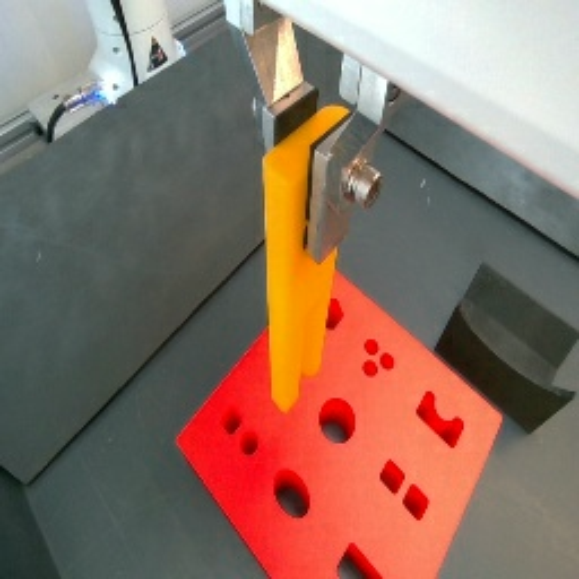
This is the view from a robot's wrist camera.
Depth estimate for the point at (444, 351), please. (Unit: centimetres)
42.4 centimetres

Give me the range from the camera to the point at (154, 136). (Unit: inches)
16.6 inches

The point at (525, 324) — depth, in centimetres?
42.8 centimetres

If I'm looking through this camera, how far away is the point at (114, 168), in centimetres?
39.7 centimetres

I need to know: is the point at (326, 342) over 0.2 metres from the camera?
Yes

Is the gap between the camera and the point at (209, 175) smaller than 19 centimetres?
No

